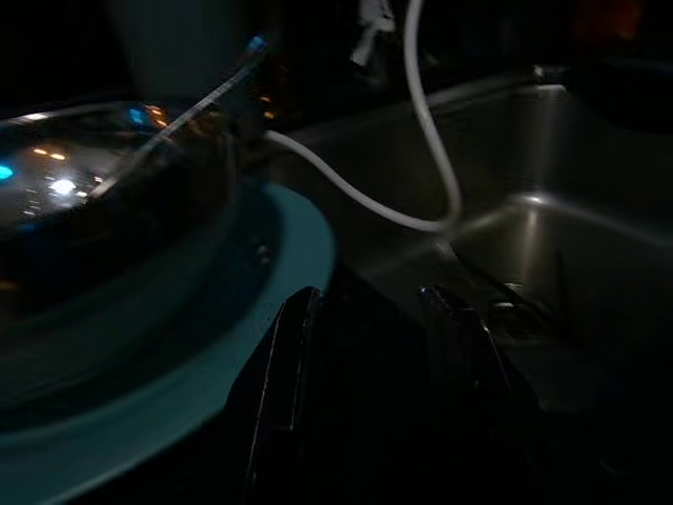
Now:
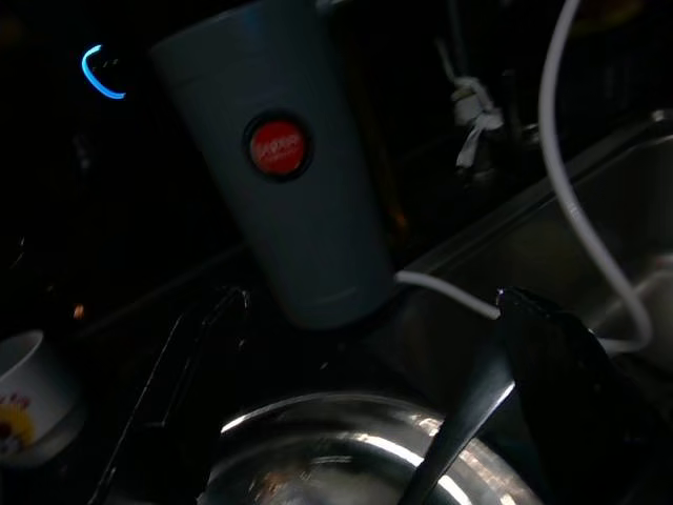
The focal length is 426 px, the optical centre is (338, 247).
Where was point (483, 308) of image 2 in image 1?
[342, 184]
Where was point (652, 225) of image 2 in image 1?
[515, 165]
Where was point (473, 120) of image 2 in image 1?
[372, 21]
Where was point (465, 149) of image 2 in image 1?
[360, 47]
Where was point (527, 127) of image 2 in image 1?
[429, 53]
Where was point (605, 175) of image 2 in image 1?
[480, 105]
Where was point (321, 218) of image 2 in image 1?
[190, 38]
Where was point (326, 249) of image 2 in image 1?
[192, 73]
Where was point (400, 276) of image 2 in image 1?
[269, 133]
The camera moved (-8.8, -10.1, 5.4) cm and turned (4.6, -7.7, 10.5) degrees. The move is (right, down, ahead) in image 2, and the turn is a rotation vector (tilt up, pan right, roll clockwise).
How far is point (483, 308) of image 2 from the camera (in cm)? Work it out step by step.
In image 1: (342, 184)
Lens distortion: small
With the camera's turn undone = (342, 184) rotated by (-4.6, 7.7, -10.5) degrees = (391, 213)
Shift in y = 213 − 308 = -95 px
Pixels from centre = 213 − 247 = -34 px
Depth = (focal length × move down − pixels from centre × move ahead) / shift = (426 × (-10.1) − (-34) × 5.4) / (-95) = (-4302.6 − (-183.6)) / (-95) = -4119 / (-95) = 43.4 cm
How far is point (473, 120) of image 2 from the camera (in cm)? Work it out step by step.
In image 1: (372, 21)
Lens distortion: small
With the camera's turn undone = (372, 21) rotated by (-4.6, 7.7, -10.5) degrees = (390, 53)
Shift in x = 390 − 473 = -83 px
Pixels from centre = 390 − 338 = 52 px
Depth = (focal length × move right − pixels from centre × move ahead) / shift = (426 × (-8.8) − 52 × 5.4) / (-83) = (-3748.8 − 280.8) / (-83) = -4029.6 / (-83) = 48.5 cm
